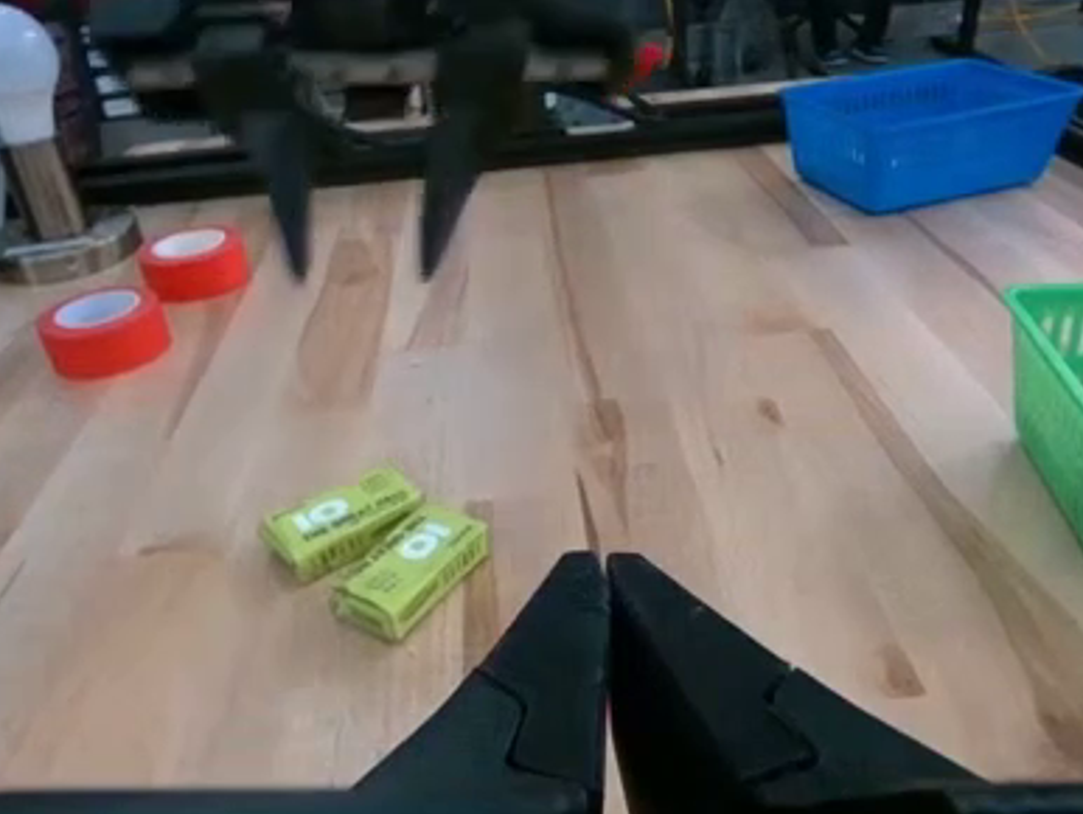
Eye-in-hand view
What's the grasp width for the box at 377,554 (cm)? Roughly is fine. 3
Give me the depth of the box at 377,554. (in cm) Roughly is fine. 30
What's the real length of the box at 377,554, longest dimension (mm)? 52
